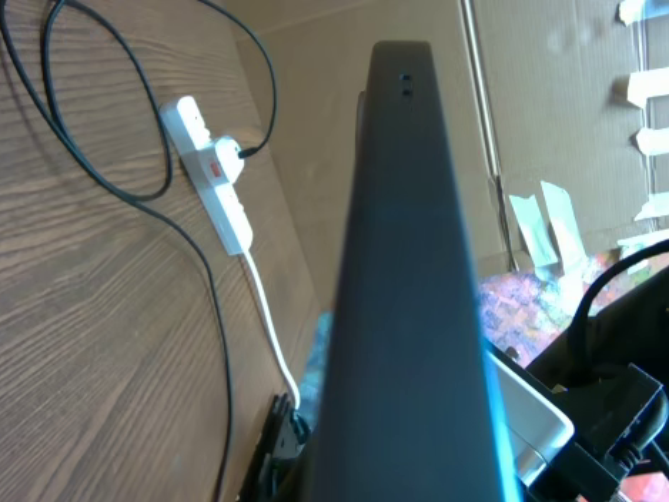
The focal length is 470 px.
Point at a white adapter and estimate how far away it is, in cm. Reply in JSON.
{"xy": [213, 163], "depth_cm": 54.3}
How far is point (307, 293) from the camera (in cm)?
97.8
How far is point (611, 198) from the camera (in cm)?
97.7
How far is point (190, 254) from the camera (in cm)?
52.3
